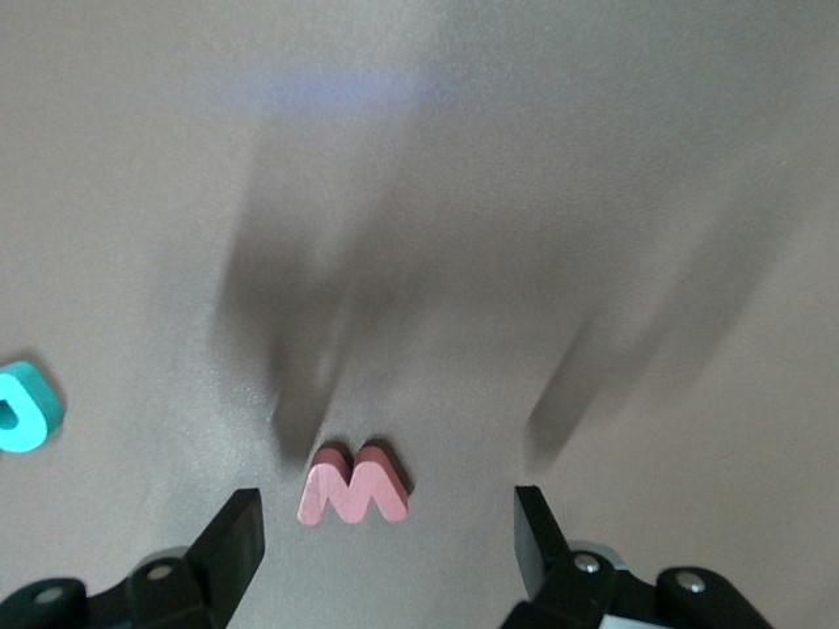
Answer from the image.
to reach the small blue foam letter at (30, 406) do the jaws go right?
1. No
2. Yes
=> 1.
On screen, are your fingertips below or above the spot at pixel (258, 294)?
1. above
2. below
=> 2.
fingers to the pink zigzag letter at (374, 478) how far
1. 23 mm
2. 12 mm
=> 2.
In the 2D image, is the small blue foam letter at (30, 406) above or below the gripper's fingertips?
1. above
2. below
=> 1.
